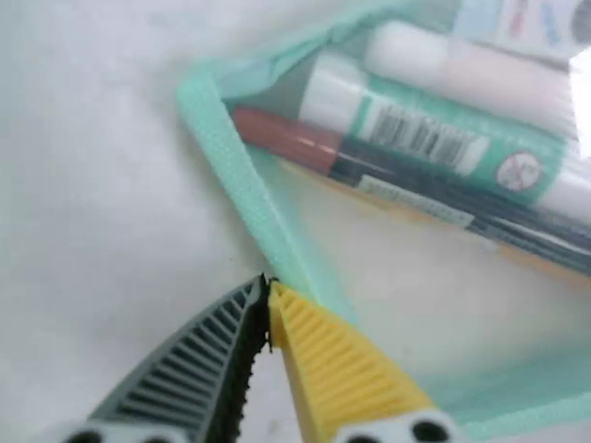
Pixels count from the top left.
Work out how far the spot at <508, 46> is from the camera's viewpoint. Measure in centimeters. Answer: 12.9 centimeters
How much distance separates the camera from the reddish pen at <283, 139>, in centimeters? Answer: 13.7 centimeters
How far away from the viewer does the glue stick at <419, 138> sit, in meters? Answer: 0.132 meters
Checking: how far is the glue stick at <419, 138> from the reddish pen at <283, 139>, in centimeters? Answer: 4.3 centimeters
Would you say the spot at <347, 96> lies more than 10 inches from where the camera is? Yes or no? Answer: no
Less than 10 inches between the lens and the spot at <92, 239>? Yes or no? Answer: yes
